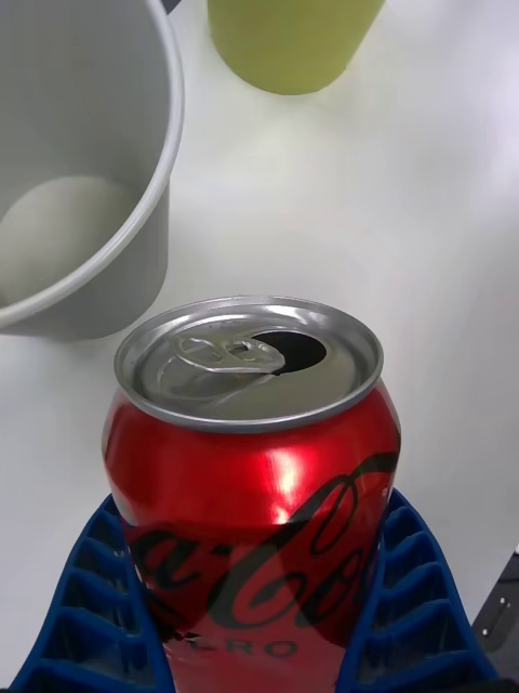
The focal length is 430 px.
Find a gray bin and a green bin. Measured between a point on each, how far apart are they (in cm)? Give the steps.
Gray bin: at (76, 173), depth ≈ 39.2 cm
Green bin: at (290, 38), depth ≈ 36.2 cm
Offset in the image plane ≈ 22.3 cm
Depth offset = 39.2 - 36.2 = 3.0 cm
Total distance = √(offset in the image plane² + depth offset²) = √(22.3² + 3.0²) = 22.5 cm
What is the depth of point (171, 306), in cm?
39.9
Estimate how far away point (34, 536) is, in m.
0.360
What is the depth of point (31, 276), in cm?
38.7
